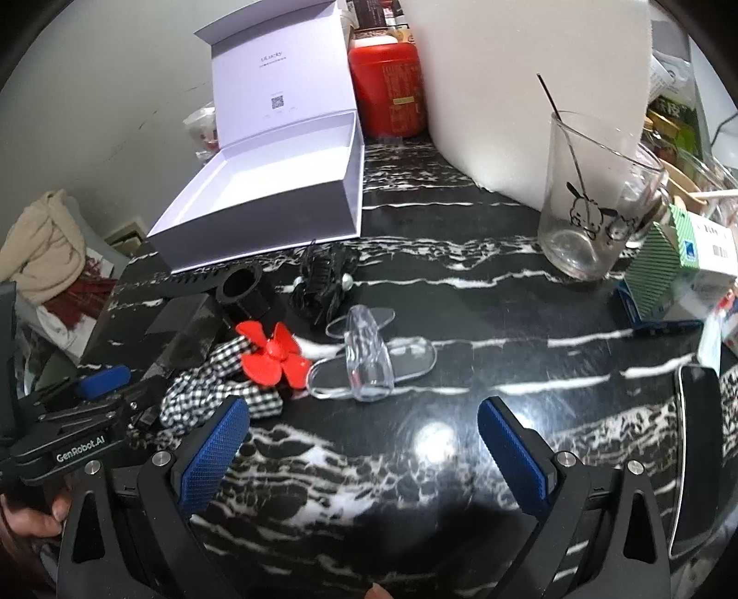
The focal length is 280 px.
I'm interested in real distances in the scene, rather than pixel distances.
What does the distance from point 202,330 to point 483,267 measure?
0.657ft

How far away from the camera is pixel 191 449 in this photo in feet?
0.23

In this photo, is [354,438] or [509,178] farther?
[509,178]

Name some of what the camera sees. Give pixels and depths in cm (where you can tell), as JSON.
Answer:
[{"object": "drinking glass", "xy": [586, 203]}, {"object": "red propeller", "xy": [272, 355], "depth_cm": 15.5}, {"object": "clear clip", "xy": [369, 360]}]

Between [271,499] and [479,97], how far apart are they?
0.35 meters

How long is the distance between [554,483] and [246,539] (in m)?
0.16

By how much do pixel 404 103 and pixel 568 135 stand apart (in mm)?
285

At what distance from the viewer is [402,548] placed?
0.10 metres

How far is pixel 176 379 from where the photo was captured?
161mm

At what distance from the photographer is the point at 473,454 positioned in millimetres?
128

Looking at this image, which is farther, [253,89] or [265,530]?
[253,89]

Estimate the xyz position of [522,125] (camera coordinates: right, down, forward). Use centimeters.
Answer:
(13.4, -16.1, 17.4)

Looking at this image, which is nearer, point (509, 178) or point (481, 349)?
point (481, 349)

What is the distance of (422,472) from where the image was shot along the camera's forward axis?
0.13 m

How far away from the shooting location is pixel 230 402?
0.321ft

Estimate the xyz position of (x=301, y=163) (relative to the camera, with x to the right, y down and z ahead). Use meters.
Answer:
(-0.088, -0.213, 0.355)

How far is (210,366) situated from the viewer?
0.538 feet

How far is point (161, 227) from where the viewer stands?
0.25 m
